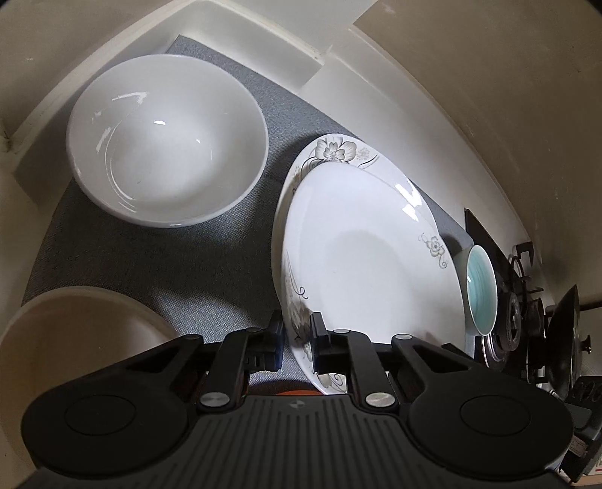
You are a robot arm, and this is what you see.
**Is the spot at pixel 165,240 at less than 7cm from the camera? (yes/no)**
No

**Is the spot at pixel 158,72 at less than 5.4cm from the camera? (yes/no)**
No

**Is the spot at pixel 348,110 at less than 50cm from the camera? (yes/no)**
Yes

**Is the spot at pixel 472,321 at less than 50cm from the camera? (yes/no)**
Yes

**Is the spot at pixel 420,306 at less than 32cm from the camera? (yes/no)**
Yes

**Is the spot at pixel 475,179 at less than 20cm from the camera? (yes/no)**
No

